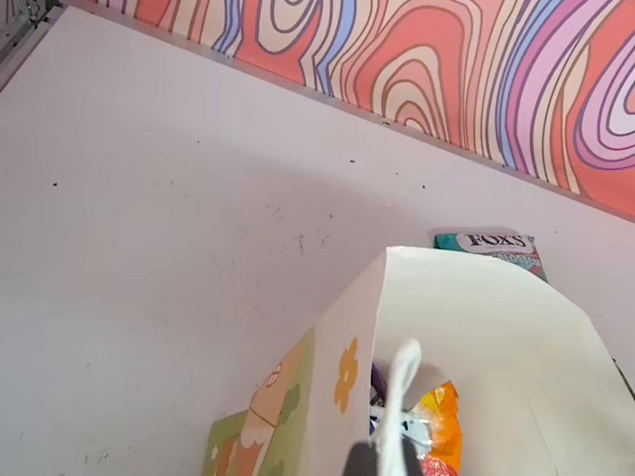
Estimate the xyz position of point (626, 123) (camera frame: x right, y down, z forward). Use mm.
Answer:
(430, -149, 662)

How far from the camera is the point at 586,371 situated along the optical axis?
0.24 metres

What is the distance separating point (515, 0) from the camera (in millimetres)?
559

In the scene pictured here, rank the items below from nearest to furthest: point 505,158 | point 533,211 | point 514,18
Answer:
point 514,18
point 533,211
point 505,158

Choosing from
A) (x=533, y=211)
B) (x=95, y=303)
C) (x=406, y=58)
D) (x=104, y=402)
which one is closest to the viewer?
(x=104, y=402)

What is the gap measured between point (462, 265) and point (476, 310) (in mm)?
37

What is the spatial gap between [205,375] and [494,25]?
48.1cm

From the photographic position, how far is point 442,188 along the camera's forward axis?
0.64 meters

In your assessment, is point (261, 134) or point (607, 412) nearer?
point (607, 412)

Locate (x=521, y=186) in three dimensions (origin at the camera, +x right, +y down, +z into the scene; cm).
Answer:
(28.9, -6.9, 69.5)

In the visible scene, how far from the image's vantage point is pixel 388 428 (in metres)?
0.10

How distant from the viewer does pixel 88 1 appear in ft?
2.06

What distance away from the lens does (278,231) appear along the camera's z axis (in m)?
0.53

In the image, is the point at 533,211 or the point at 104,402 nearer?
the point at 104,402

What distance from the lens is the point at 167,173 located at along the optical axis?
524mm

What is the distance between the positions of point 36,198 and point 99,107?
11.4cm

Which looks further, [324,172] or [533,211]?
[533,211]

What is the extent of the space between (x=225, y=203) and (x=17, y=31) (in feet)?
1.00

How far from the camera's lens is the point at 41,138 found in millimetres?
499

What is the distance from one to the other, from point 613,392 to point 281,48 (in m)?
0.54

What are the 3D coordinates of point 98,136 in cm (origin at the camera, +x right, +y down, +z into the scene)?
(-21.0, -9.6, 52.0)

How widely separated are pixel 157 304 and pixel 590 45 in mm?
558

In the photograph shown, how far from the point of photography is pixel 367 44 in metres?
0.63
